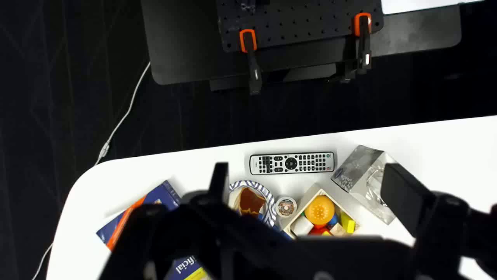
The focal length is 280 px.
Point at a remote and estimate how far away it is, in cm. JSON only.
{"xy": [304, 162], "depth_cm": 67.6}
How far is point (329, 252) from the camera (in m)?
0.09
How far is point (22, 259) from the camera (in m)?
1.52
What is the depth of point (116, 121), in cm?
145.3
